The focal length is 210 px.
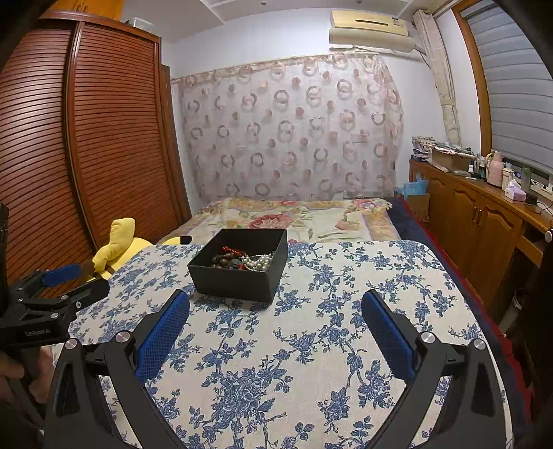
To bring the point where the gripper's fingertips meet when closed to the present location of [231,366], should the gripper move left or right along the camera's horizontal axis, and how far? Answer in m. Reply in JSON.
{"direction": "left", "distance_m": 0.051}

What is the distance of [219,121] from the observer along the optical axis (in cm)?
196.9

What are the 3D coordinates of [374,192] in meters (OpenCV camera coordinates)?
(1.032, -0.428, 2.032)

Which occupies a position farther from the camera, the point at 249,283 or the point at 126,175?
the point at 126,175

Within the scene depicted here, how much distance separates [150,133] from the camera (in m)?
1.05

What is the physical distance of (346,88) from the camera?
1.64 meters

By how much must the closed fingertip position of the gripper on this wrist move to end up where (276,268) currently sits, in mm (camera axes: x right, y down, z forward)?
(1, 17, 187)

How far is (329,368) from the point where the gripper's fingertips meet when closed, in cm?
13.6

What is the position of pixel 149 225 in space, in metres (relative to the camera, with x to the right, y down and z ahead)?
(-0.746, -0.044, 1.107)

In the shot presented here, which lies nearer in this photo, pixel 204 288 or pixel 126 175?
pixel 204 288

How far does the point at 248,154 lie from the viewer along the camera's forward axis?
2.10m

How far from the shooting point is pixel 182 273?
0.38 metres

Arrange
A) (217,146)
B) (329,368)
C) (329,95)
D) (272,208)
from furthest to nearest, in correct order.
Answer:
(217,146) > (329,95) > (272,208) > (329,368)

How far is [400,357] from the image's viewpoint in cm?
6.1

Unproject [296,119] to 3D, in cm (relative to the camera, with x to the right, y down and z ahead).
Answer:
(20.6, -111.9, 187.7)

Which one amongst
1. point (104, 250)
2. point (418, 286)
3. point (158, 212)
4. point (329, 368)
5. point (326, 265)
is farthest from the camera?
point (158, 212)

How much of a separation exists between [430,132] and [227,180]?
2.32 meters

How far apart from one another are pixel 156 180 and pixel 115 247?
71.8 centimetres

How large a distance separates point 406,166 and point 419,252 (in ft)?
6.68

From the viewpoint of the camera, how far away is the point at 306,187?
2169mm

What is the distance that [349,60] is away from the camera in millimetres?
1490

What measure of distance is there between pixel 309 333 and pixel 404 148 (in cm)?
227.6

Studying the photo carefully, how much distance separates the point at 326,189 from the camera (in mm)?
2142

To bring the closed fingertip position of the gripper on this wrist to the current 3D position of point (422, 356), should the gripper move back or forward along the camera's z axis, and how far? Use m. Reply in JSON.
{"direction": "back", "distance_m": 0.075}

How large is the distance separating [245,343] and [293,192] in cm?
206.8

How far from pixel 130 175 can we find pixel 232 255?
0.98m
